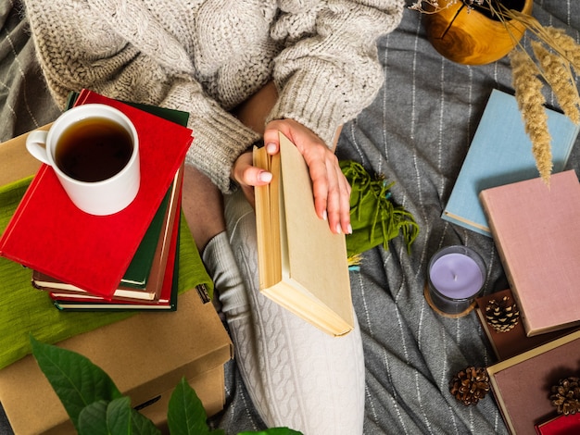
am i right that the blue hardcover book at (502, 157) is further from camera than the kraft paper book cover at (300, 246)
yes
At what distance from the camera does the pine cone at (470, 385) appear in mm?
1121
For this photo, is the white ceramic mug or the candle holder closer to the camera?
white ceramic mug
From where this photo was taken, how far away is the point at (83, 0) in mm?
942
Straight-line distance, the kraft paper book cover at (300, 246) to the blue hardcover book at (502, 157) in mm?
506
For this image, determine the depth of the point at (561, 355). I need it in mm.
1117
